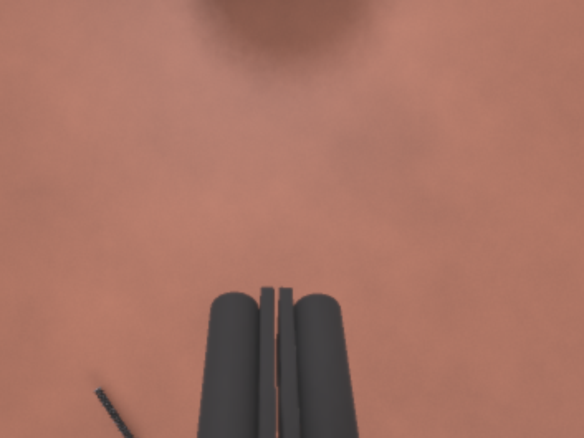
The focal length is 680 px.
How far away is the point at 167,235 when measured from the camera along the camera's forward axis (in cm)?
26.8

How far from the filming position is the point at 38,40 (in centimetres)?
27.4

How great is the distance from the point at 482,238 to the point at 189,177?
0.381 ft

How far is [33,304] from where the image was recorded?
0.883 ft

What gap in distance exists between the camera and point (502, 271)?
10.24 inches

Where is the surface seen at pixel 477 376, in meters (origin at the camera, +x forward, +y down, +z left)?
(0.259, 0.059, -0.070)

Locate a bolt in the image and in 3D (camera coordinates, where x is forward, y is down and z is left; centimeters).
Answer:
(118, 422), at (26.1, 7.8, 6.6)

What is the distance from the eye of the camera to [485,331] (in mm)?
259

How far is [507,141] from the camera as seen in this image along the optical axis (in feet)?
0.861

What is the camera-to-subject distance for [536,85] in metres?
0.263

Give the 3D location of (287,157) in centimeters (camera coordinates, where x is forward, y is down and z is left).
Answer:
(26.7, -2.4, 0.2)

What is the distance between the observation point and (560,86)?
10.33 inches
